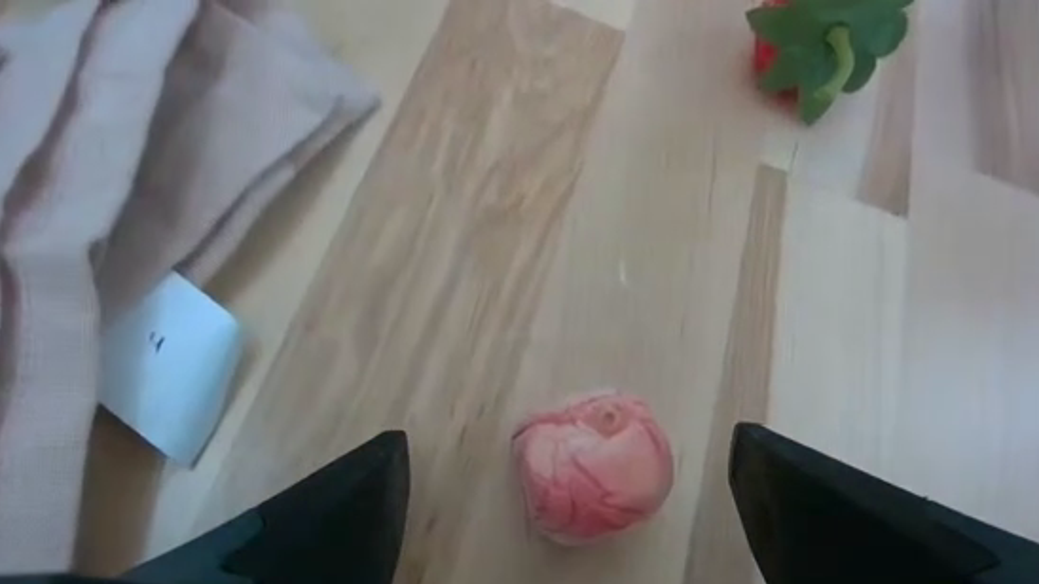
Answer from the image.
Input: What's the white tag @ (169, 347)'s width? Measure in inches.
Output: About 0.9 in across.
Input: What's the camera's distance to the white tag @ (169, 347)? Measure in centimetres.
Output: Close to 10.7 cm.
